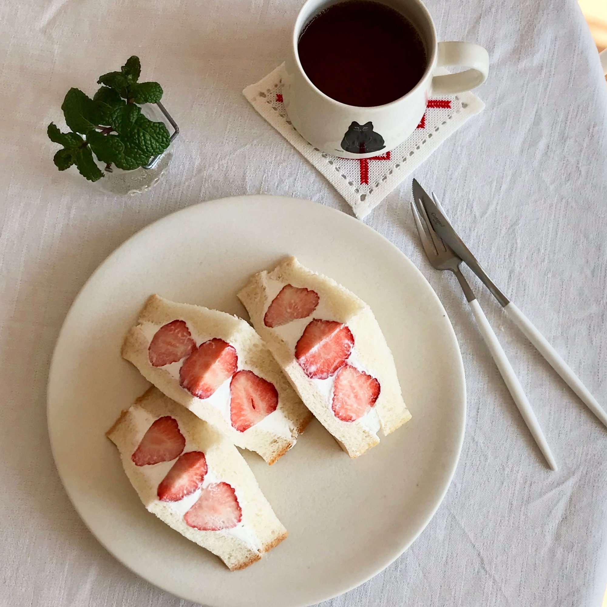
Input: Give me the depth of the sliced strawberry at x=250, y=399. Report lengths in inches.
Output: The sliced strawberry at x=250, y=399 sits about 20 inches away.
Input: the camera and the white bread slice at x=360, y=357 more than 10 inches apart? True or false?
Output: true
Input: What's the 3D distance the mint sprig at x=110, y=124 to the metal fork at x=487, y=332 in inches?
Output: Around 10 inches, point to point.
Input: Measure how far the lace doily coaster at x=373, y=169 and the white fork handle at x=511, y=381 are from each other. Report lengths in inches.
Output: Around 6 inches, point to point.
Input: Distance, the sliced strawberry at x=250, y=399 to the white bread slice at x=360, y=357 in inches?
Output: Looks like 3 inches.
Input: Find the distance between the lace doily coaster and the camera. Report lengths in inches.
Output: The depth is 22 inches.
Input: depth from camera for the metal fork
Report lengths in inches.
Output: About 21 inches from the camera.
Input: What is the depth value of the mint sprig in inches?
Output: Roughly 19 inches.
